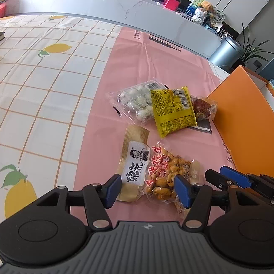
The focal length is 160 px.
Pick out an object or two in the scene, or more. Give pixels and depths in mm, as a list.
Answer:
- peanut packet [168,172]: 170 mm
- beige packet [134,164]: 175 mm

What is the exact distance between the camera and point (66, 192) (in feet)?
0.287

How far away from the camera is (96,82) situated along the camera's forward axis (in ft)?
0.760

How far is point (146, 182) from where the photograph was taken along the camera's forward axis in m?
0.168

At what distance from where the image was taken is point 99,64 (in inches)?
9.96

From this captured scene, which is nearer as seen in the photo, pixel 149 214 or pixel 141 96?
pixel 149 214

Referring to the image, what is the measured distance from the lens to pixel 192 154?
227 millimetres

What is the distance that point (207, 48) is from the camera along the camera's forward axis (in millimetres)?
1436

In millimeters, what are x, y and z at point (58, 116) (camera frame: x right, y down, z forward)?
(-102, -27, 184)

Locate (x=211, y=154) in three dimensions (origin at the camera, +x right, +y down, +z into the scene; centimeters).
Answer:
(12.6, 2.9, 24.2)

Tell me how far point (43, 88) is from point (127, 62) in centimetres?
16.4

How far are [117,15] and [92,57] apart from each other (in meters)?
1.394

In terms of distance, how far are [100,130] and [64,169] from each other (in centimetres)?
6.7

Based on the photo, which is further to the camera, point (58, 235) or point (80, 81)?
point (80, 81)

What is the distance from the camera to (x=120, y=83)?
0.247 metres

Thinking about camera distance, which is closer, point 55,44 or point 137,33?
point 55,44

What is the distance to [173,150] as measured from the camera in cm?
21.8

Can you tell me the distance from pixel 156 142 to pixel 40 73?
21.3cm
